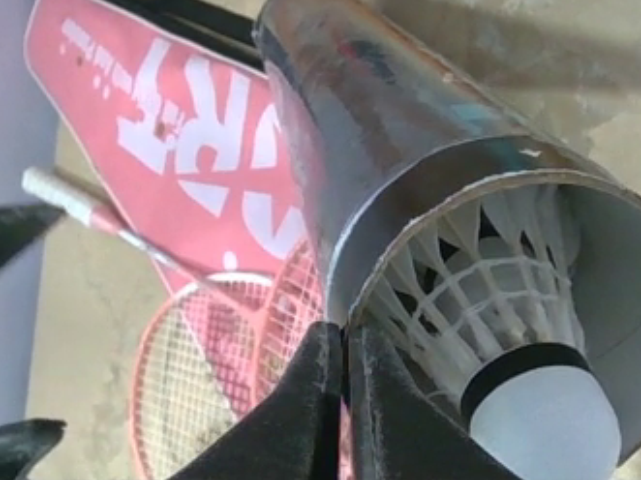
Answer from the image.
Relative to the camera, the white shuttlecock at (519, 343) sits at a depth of 14.3cm.
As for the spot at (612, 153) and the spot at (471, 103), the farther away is the spot at (612, 153).
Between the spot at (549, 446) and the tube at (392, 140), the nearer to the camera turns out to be the spot at (549, 446).
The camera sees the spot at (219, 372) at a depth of 58.8cm.
